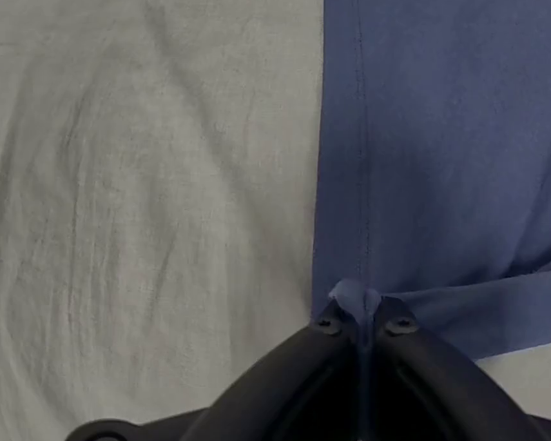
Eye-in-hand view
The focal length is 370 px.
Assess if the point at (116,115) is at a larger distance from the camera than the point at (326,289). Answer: Yes
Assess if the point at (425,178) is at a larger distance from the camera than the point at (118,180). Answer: No
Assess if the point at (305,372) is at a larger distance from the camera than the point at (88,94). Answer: No
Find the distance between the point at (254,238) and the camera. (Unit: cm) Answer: 14.0
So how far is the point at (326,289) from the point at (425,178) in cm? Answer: 5.6
